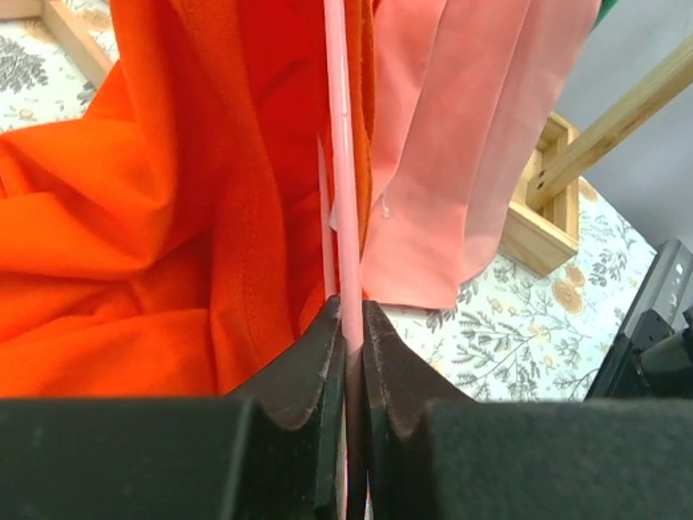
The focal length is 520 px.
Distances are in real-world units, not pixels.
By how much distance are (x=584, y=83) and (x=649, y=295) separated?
301 mm

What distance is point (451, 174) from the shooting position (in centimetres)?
39.2

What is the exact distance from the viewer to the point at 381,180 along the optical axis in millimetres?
389

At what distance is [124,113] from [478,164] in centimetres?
24.6

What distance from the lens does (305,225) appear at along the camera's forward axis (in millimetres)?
193

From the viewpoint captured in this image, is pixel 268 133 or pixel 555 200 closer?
pixel 268 133

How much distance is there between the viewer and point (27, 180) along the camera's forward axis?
211 millimetres

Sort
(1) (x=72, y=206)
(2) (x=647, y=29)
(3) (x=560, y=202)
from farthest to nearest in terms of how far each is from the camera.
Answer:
(2) (x=647, y=29) → (3) (x=560, y=202) → (1) (x=72, y=206)

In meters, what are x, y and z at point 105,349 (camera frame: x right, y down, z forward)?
(-0.085, 0.031, 0.186)

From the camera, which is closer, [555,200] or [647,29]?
[555,200]

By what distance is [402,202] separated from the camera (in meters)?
0.410

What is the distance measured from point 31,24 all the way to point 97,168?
0.992ft

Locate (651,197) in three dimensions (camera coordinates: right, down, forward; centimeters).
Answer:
(42.6, -8.7, 71.1)

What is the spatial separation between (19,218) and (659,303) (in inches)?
25.55

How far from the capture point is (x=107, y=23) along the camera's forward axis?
45.1 centimetres

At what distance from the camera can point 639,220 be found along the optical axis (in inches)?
28.86

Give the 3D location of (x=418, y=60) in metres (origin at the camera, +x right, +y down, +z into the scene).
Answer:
(0.049, -0.137, 0.352)

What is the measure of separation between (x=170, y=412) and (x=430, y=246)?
0.393 meters

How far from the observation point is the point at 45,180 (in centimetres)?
20.7

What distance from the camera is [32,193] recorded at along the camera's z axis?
209 millimetres

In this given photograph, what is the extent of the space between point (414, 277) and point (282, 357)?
12.85 inches

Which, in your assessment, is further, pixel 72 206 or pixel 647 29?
pixel 647 29

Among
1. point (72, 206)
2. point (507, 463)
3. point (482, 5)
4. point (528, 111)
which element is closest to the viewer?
point (507, 463)
